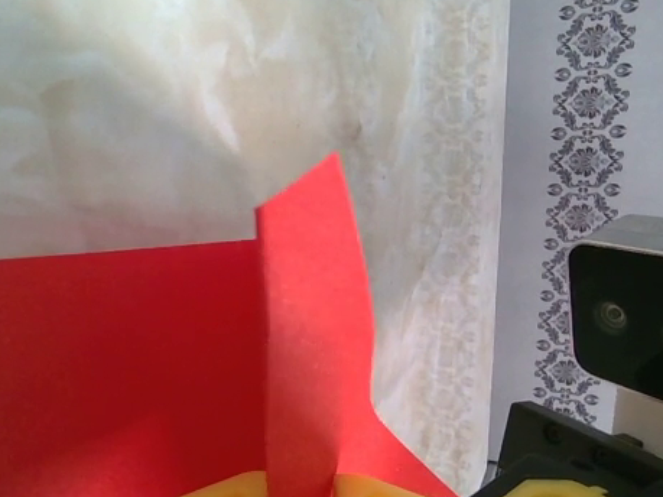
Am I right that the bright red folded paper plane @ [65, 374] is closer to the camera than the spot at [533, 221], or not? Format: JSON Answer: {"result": true}
